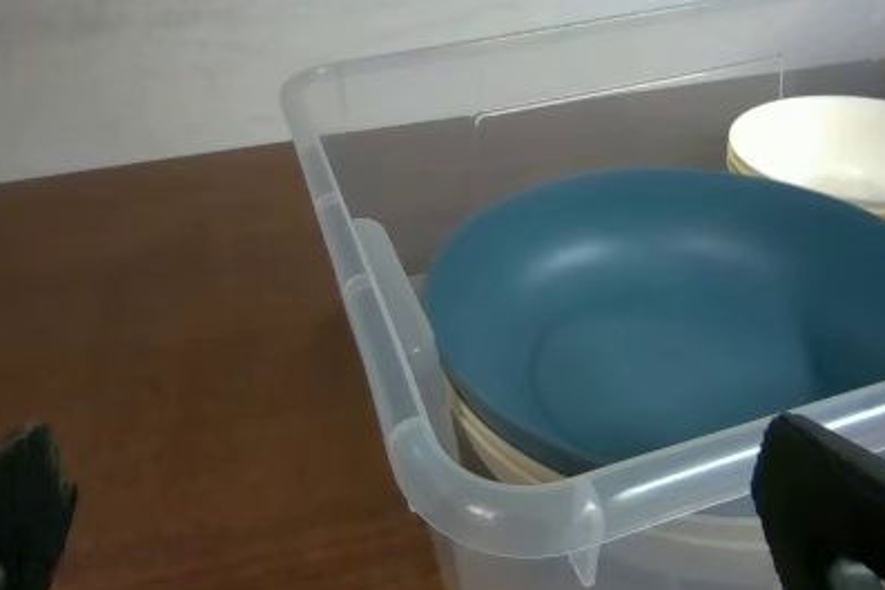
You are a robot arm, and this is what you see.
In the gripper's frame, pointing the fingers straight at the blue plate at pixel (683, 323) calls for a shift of 4.7 inches to the right and 4.8 inches down.
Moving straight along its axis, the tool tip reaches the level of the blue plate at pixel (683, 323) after 7.9 inches.
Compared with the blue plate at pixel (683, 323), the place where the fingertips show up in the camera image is lower.
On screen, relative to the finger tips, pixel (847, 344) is higher.
